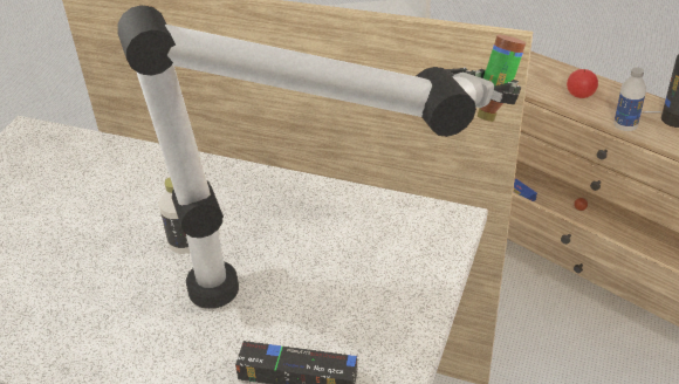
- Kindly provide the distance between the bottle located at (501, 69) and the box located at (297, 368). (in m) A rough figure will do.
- 0.6m
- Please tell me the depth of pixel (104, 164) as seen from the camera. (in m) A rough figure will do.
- 1.7m
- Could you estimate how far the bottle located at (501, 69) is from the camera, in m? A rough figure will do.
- 1.3m
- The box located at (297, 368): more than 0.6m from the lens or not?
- yep
